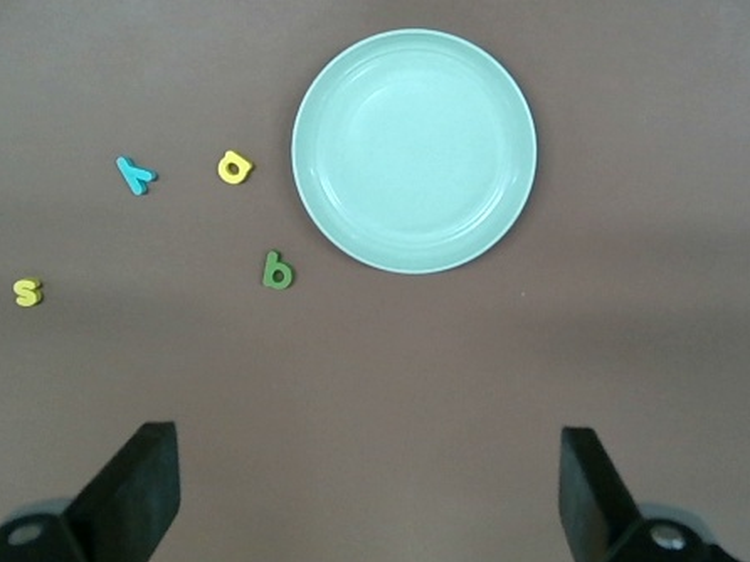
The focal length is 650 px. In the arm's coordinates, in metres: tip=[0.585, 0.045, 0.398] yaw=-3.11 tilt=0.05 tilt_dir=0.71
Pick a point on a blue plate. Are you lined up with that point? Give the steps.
Blue plate: at (416, 138)
Where the gripper would land: (418, 206)
Gap right in the image ~ -0.001 m
Gap up in the image ~ 0.058 m
Image right, in the arm's axes = (cos(yaw), sin(yaw)) = (cos(-3.11), sin(-3.11)) = (-1.000, -0.032)
Image up, in the arm's axes = (-sin(yaw), cos(yaw)) = (0.032, -1.000)
Move = gap right * image right + gap up * image up = -0.001 * (-1.000, -0.032) + 0.058 * (0.032, -1.000) = (0.003, -0.058) m
New position = tip + move = (0.585, 0.045) + (0.003, -0.058) = (0.588, -0.013) m
Distance to move = sqrt(0.003**2 + (-0.058)**2) = 0.058 m
Lined up (within 0.02 m)? 0.058 >= 0.02, so no
